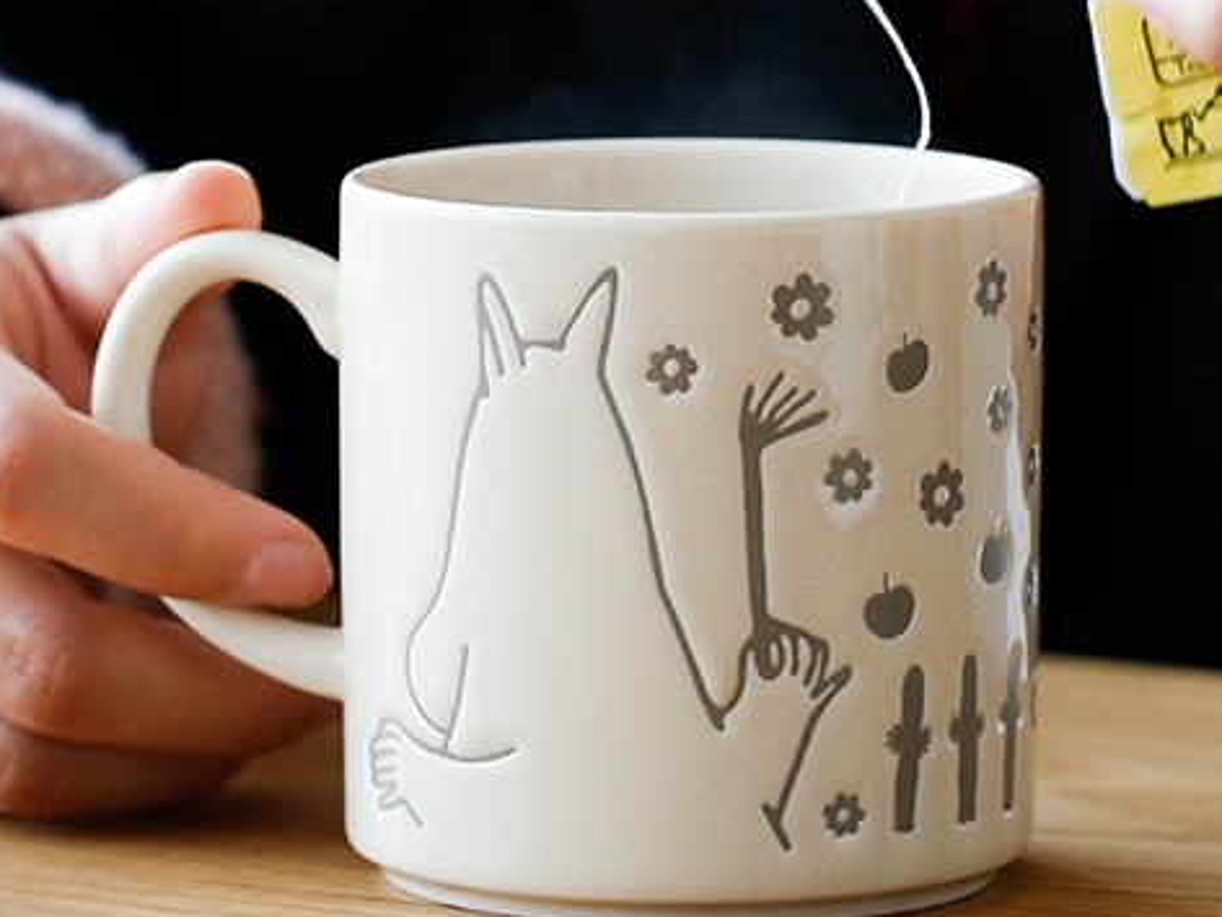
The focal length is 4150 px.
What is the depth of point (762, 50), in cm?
79.7
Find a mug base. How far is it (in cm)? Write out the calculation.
Location: (692, 907)
Endpoints: (381, 871), (977, 892)
Size in pixels = √((977 − 381)² + (892 − 871)²) = 596 px
Actual size ≈ 7.2 cm
Distance from the camera = focal length × actual size / size in pixels = 4150 × 7.2 / 596 = 50.1 cm
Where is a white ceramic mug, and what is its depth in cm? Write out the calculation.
Location: (669, 521)
Endpoints: (343, 187), (995, 871)
Size in pixels = √((995 − 343)² + (871 − 187)²) = 945 px
Actual size ≈ 11.2 cm
Distance from the camera = focal length × actual size / size in pixels = 4150 × 11.2 / 945 = 49.2 cm
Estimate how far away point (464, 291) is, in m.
0.493
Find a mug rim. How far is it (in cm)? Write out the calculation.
Location: (710, 151)
Endpoints: (348, 177), (1036, 182)
Size in pixels = √((1036 − 348)² + (182 − 177)²) = 688 px
Actual size ≈ 8.9 cm
Distance from the camera = focal length × actual size / size in pixels = 4150 × 8.9 / 688 = 53.7 cm
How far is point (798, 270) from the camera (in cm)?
48.6
